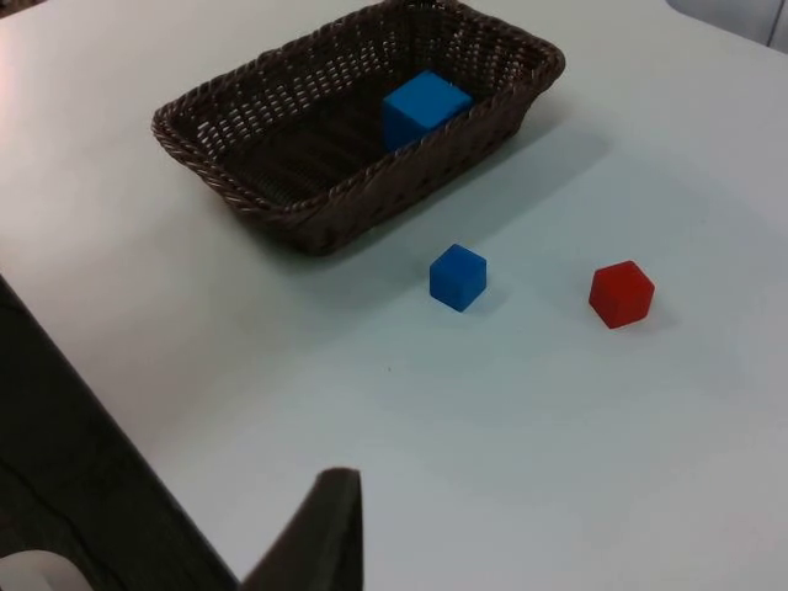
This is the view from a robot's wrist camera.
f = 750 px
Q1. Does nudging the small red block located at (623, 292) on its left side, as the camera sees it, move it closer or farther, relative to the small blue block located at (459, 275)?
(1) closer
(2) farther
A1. 2

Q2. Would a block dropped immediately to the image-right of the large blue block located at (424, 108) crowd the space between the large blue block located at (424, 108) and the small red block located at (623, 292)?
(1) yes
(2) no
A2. 1

